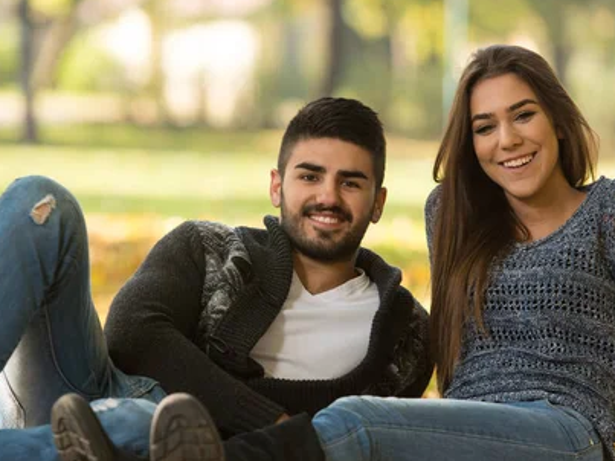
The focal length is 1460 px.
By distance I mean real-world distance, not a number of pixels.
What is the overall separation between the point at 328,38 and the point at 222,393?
71.1 ft

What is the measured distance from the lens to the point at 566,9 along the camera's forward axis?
24.2 metres

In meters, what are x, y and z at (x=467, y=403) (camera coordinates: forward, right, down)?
(3.22, 0.35, 0.38)

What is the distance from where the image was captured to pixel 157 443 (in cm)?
257

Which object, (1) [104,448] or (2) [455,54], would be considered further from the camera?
(2) [455,54]

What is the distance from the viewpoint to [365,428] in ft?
9.91

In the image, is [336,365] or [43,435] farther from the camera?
[336,365]

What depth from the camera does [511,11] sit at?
79.6 feet

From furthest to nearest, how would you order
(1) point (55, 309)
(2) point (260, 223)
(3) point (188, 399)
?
(2) point (260, 223) → (1) point (55, 309) → (3) point (188, 399)

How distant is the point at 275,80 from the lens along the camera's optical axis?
935 inches

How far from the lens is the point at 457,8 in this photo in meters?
24.0

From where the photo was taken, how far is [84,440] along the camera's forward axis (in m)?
2.65

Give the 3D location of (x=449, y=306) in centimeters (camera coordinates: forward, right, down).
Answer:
(362, 35, 19)

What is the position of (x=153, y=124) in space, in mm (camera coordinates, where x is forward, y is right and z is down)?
(23723, -2499, -1720)

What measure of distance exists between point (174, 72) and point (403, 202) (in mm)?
5889

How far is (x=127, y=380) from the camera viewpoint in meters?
3.47

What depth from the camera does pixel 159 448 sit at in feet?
8.42

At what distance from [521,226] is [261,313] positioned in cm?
70

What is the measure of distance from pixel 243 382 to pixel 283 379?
12 centimetres

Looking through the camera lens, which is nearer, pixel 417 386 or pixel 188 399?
pixel 188 399

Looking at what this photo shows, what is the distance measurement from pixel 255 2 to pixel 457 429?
2161 centimetres

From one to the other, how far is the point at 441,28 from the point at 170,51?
463 cm

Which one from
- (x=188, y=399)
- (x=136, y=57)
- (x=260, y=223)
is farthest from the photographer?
(x=136, y=57)
